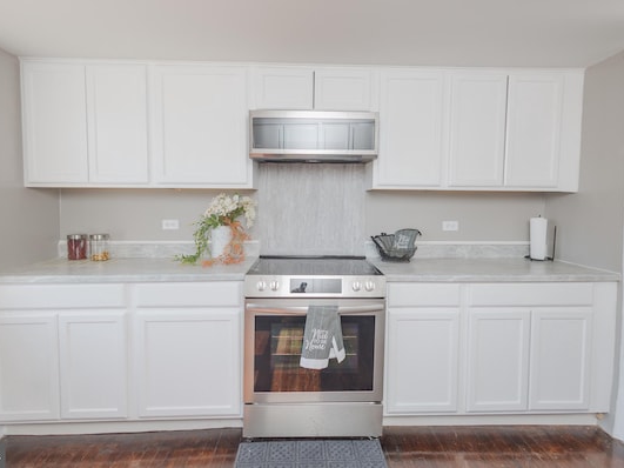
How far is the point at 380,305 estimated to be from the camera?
2354 mm

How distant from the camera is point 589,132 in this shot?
2.69 m

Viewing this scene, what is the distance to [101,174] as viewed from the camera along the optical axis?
8.64 ft

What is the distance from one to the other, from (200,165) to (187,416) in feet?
5.02

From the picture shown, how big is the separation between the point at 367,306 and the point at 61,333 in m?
1.72

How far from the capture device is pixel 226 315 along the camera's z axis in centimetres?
237

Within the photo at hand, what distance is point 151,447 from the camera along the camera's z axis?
2.30m

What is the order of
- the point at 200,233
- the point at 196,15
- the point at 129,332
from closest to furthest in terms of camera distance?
1. the point at 196,15
2. the point at 129,332
3. the point at 200,233

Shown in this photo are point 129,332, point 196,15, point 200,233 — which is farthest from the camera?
point 200,233

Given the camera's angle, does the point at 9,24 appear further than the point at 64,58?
No

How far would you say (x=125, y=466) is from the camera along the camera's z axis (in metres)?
2.14

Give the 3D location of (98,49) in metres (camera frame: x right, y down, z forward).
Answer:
(-1.26, -1.08, 2.42)

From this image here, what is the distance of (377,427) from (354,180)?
1.63 metres

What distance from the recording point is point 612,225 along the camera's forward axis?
8.15 ft

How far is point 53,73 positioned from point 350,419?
9.05 ft

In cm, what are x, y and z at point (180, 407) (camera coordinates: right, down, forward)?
(-76, 100, 239)

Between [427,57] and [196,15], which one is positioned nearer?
[196,15]

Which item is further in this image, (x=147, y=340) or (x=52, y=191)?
(x=52, y=191)

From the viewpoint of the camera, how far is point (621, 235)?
7.93 ft

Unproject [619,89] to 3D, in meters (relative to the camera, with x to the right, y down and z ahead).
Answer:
(1.79, -0.84, 2.45)

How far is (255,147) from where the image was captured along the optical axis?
8.47 ft

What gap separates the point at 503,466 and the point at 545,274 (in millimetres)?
1089

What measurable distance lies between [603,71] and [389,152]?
4.48 feet
